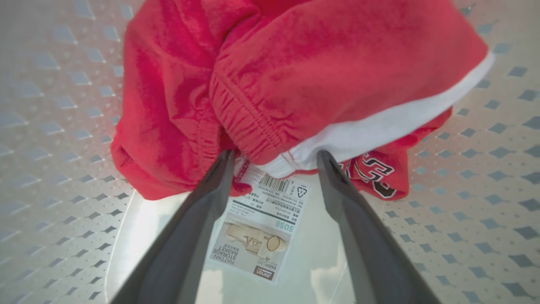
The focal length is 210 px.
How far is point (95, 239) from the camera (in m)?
0.129
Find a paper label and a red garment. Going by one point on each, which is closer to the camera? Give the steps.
Paper label: at (263, 213), depth ≈ 17.1 cm
Red garment: at (278, 79), depth ≈ 8.9 cm
Comparison: 8.9 < 17.1
Closer: red garment
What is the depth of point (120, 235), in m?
0.148
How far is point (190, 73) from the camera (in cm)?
10.2
